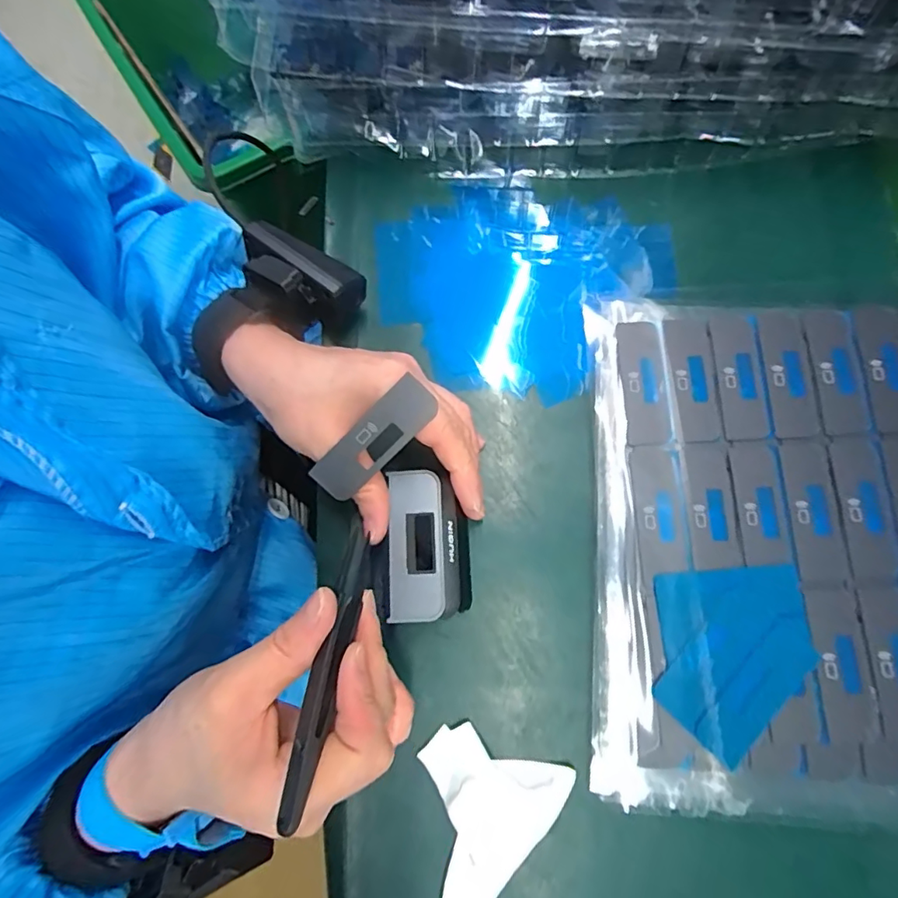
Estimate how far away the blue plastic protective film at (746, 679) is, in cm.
26.0
